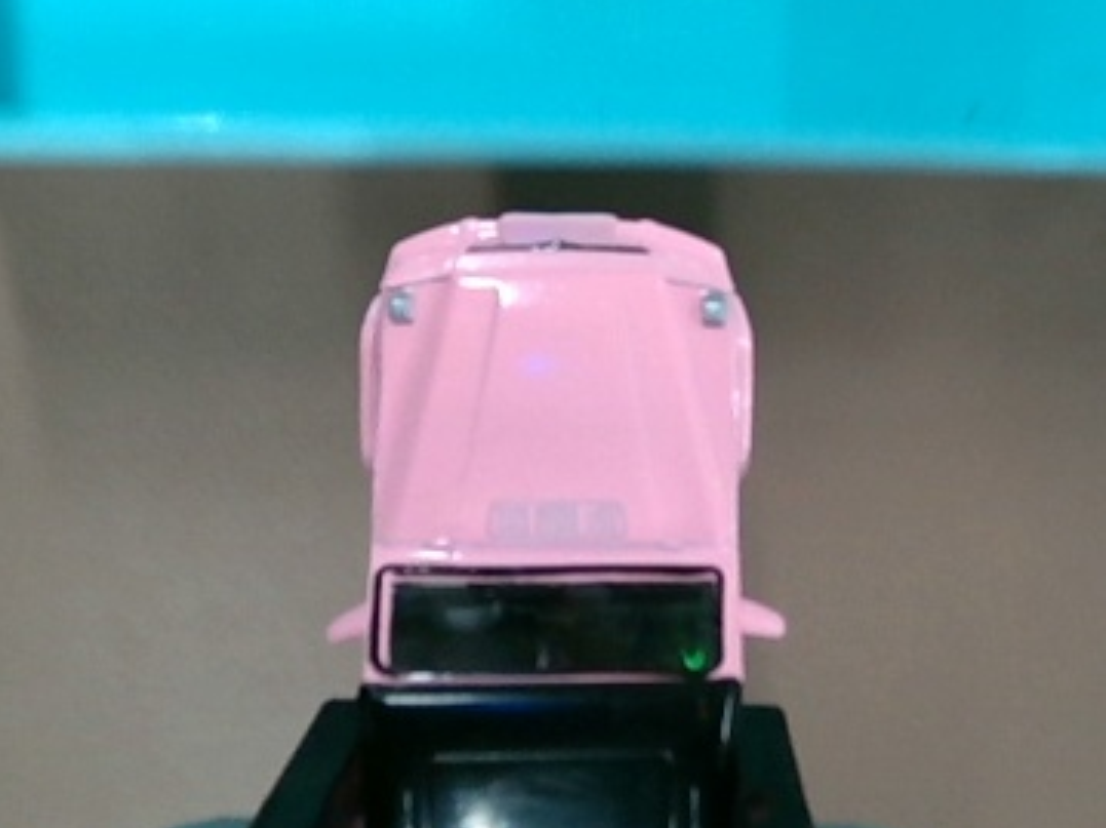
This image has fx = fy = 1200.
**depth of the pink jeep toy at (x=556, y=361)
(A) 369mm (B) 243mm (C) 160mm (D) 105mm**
C

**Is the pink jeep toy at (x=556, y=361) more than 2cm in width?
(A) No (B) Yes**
B

